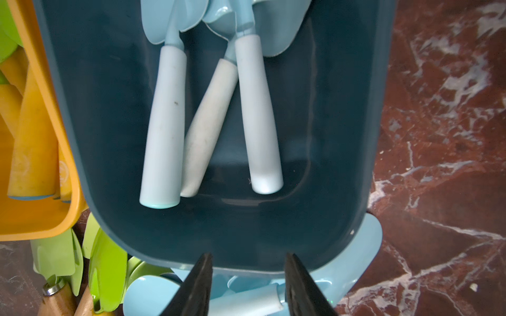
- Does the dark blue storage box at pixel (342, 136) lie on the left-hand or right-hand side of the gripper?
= right
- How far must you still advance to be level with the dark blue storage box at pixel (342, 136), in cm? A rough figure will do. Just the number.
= 3
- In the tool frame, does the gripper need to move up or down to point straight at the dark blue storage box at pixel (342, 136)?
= up
